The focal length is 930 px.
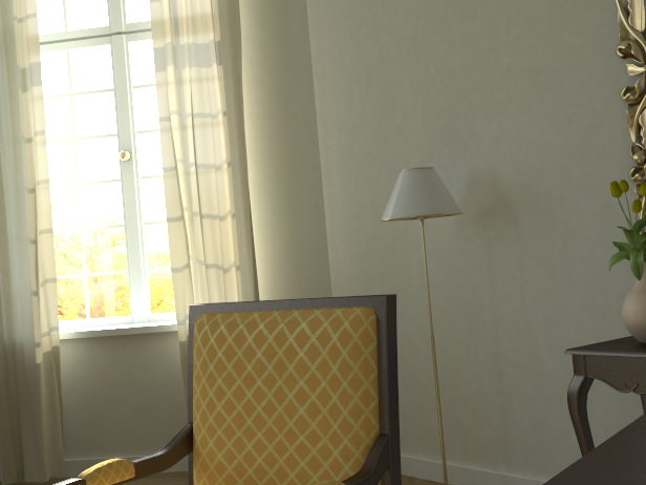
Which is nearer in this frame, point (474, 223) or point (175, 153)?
point (474, 223)

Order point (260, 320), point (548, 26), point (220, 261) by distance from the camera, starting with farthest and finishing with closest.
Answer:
1. point (220, 261)
2. point (548, 26)
3. point (260, 320)

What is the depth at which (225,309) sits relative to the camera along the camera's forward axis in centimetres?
254

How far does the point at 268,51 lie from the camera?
542 centimetres

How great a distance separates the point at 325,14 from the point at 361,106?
2.03 feet

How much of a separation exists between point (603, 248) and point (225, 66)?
7.91 ft

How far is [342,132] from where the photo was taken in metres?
5.21

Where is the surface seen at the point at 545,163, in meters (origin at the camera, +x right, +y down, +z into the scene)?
(0.98, -0.35, 4.14)

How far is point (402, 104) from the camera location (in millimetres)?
4825

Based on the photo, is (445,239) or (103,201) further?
(103,201)

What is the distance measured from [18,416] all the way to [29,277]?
841mm

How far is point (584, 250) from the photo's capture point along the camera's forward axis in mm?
4013

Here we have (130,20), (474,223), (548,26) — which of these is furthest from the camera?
(130,20)

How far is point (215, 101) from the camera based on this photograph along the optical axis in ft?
17.2

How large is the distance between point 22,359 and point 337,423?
3656 mm

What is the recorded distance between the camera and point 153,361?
5.50 metres

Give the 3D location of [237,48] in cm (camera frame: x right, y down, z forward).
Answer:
(-49, -110, 526)

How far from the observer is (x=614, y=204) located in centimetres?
389

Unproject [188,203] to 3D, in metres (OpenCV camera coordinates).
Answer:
(-0.78, -0.23, 5.37)

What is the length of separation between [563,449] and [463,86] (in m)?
1.73

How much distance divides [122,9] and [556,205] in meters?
3.15

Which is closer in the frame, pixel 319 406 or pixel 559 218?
pixel 319 406

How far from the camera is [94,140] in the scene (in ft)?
19.3
